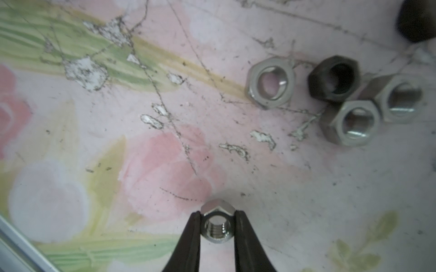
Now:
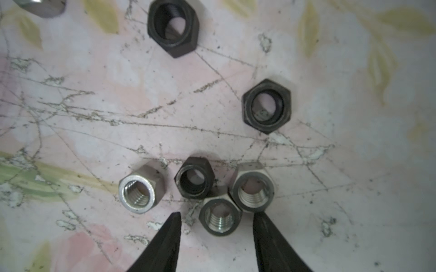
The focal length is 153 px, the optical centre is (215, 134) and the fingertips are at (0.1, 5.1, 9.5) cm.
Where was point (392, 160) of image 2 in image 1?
out of view
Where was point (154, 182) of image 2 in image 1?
[292, 73]
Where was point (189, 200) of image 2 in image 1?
[307, 111]
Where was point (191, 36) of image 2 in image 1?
out of view
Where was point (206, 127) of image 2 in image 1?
[351, 30]
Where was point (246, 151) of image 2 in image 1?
[385, 66]
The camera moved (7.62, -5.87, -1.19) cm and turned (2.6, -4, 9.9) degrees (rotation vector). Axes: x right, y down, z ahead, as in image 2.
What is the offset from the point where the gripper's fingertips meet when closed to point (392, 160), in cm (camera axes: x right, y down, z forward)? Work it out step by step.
In image 1: out of view, so can't triangulate
Depth by eye ≈ 8.7 cm
Right of the camera = (x - centre x) · depth / focal length = (392 - 215) · 8.7 / 153 = 10.1 cm
Down from the camera = (y - centre y) · depth / focal length = (160 - 134) · 8.7 / 153 = 1.5 cm
From the fingertips = (right, down, depth) - fingertips = (10.1, 1.5, 8.7) - (0.1, 5.1, 9.5) = (10.0, -3.6, -0.8) cm
Between the fingers? no
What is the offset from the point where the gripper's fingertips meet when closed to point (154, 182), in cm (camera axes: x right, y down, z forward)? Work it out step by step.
In image 1: (292, 73)
Lens distortion: small
With the camera's turn undone = (292, 73) rotated by (-2.6, 4, -9.9) degrees = (293, 66)
Parallax in x = 293 - 154 = 139 px
Pixels from centre = 293 - 215 = 78 px
Depth = (focal length · move right - pixels from centre · move ahead) / parallax = (153 · 7.62 - 78 · (-1.19)) / 139 = (1165.86 - (-92.82)) / 139 = 1258.68 / 139 = 9.1 cm
Right of the camera ≈ -3.7 cm
Down from the camera ≈ 2.7 cm
From the fingertips = (right, down, depth) - fingertips = (-3.7, 2.7, 9.1) - (0.1, 5.1, 9.5) = (-3.8, -2.4, -0.4) cm
Between the fingers? no
